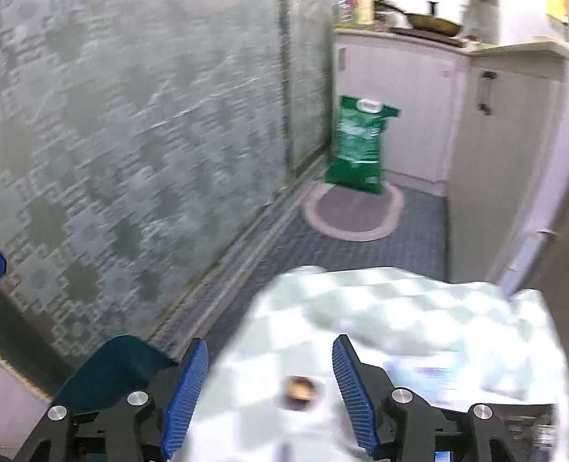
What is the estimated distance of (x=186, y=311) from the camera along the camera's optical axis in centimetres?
62.3

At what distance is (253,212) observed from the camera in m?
0.852

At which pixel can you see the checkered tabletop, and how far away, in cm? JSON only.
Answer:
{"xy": [363, 316], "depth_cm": 20.2}

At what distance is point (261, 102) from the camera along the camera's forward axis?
28.78 inches

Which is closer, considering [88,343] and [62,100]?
[62,100]

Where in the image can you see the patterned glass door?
(106, 138)

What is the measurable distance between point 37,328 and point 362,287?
43.7cm

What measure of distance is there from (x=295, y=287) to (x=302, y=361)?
64 millimetres

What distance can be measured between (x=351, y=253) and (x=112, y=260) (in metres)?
0.726

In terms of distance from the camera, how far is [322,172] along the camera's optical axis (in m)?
1.309

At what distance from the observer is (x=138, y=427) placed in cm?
5.6

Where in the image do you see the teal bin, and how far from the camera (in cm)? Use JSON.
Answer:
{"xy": [115, 372], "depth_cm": 37.3}

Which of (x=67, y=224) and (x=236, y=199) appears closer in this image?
(x=67, y=224)

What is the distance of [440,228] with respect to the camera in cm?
105.3

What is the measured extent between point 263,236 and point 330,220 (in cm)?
30.2

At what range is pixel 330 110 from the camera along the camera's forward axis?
54.76 inches

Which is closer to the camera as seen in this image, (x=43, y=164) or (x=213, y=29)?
(x=43, y=164)

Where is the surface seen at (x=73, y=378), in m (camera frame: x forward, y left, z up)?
(0.298, 0.312, -0.208)

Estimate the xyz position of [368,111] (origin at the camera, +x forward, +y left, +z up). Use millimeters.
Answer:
(1163, -370, 539)

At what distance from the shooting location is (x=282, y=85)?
806mm
